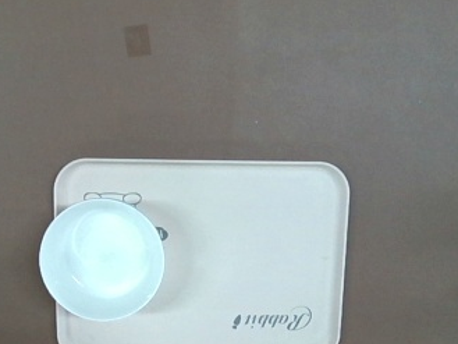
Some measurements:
If the photo were rotated 180 degrees, which side would the white bowl at 103,258 end up on, right or left?
Right.
If the robot turns its camera a little to the right, does the white bowl at 103,258 move toward the middle of the view?
No.
